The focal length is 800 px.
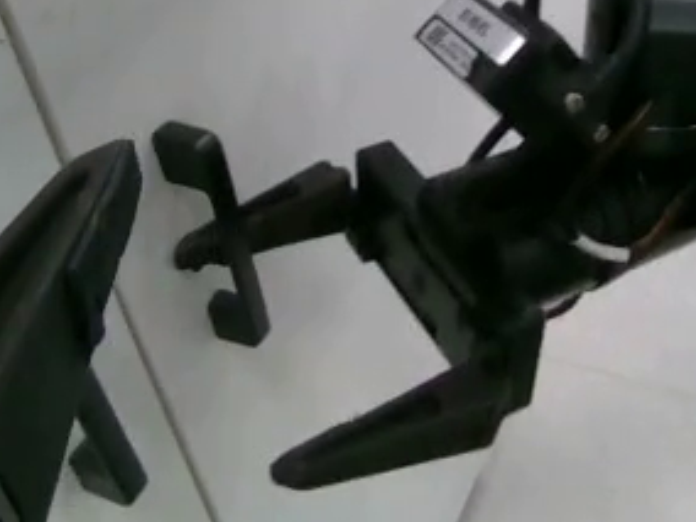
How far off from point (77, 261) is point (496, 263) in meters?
0.192

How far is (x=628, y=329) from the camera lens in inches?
42.33

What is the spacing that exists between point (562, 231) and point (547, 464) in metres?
0.717

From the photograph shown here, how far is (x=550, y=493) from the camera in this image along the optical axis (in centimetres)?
91.0

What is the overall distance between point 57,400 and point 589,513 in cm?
88.7

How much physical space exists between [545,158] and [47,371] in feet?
0.666

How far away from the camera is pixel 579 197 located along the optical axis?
0.897 feet

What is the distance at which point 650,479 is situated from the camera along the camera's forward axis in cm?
91.8

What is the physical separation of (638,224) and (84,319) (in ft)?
0.712

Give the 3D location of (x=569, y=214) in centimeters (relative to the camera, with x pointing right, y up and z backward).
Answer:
(7.7, 1.6, -27.6)

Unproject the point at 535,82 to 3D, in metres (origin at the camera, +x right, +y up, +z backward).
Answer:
(0.059, 0.057, -0.248)

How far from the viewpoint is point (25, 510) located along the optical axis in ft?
0.304

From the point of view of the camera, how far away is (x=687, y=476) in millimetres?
920

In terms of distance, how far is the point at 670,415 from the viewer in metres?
0.978

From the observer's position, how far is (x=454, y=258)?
279mm

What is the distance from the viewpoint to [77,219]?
11.1cm

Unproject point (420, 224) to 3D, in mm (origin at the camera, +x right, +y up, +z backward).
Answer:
(26, 13, -287)
